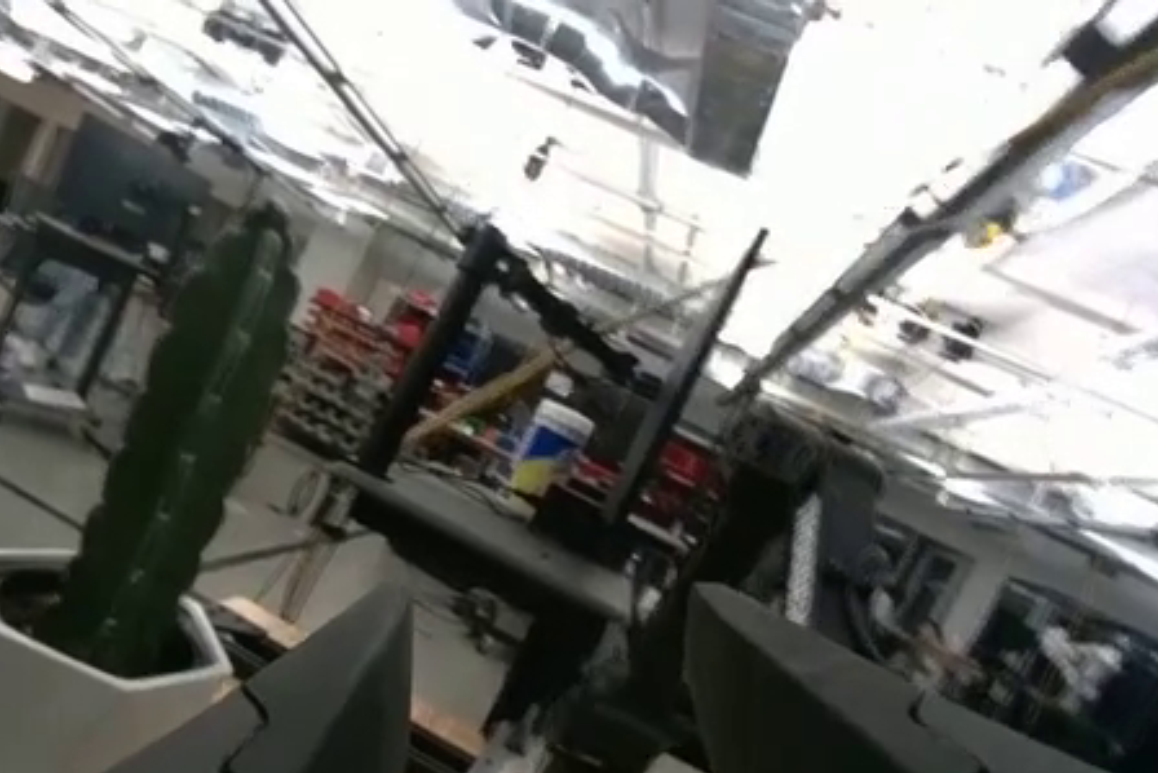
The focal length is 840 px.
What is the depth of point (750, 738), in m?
0.086
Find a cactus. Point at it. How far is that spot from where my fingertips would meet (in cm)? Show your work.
Where the fingertips would meet: at (555, 621), depth ≈ 11.0 cm
Cactus: at (197, 422), depth ≈ 39.8 cm
Forward = object depth - fingertip depth = 39.8 - 11.0 = 28.8 cm
Right of the fingertips ≈ -14.3 cm
Down from the fingertips ≈ -4.4 cm
Distance = sqrt(forward^2 + right^2 + down^2) = sqrt(28.8^2 + (-14.3)^2 + (-4.4)^2) = 32.5 cm
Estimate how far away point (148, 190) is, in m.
3.405
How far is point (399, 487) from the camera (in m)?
1.142
